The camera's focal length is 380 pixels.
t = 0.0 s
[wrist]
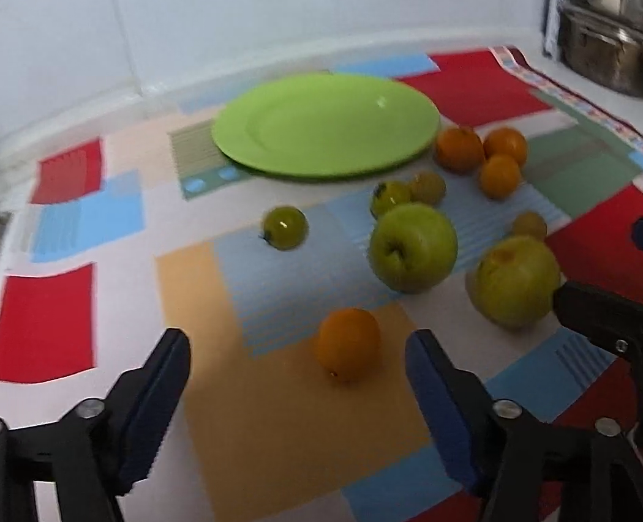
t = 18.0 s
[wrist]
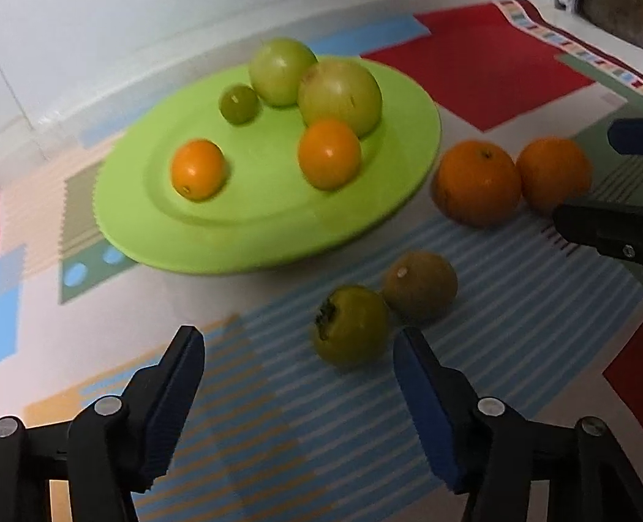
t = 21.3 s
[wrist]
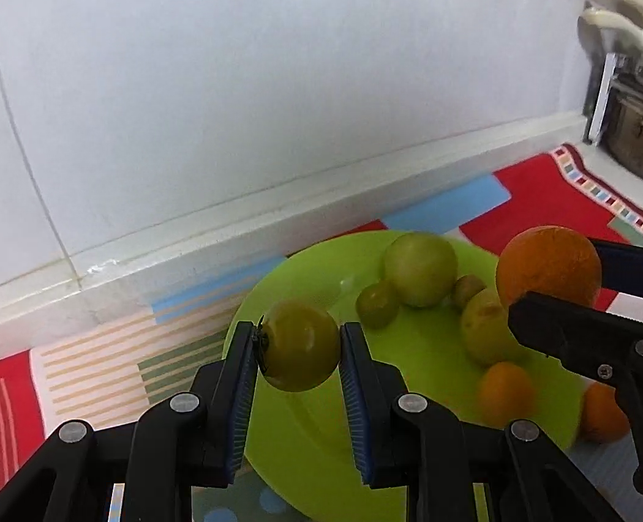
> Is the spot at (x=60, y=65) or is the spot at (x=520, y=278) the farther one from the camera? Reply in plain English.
The spot at (x=60, y=65), it's more distant.
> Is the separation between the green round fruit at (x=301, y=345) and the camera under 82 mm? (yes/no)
No
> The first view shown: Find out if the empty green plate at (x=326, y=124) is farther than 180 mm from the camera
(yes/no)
Yes
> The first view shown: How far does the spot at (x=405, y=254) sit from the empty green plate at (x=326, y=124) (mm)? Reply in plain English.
approx 214 mm
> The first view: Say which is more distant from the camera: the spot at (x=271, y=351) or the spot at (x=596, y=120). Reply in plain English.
Farther: the spot at (x=596, y=120)
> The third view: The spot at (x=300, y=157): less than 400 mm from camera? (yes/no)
Yes
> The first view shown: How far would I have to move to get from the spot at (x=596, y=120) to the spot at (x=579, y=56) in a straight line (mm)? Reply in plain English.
About 232 mm.
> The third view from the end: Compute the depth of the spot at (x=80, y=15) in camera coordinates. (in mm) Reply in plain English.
Close to 275 mm.
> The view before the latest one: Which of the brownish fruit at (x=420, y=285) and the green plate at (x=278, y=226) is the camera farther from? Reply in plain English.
The green plate, by depth.
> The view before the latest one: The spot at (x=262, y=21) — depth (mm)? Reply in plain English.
About 287 mm from the camera.
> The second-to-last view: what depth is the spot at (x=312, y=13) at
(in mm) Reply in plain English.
Looks like 295 mm.
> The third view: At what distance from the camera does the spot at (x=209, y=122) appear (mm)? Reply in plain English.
Somewhere near 211 mm.
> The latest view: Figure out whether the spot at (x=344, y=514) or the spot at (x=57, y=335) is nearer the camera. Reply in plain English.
The spot at (x=344, y=514) sits closer.
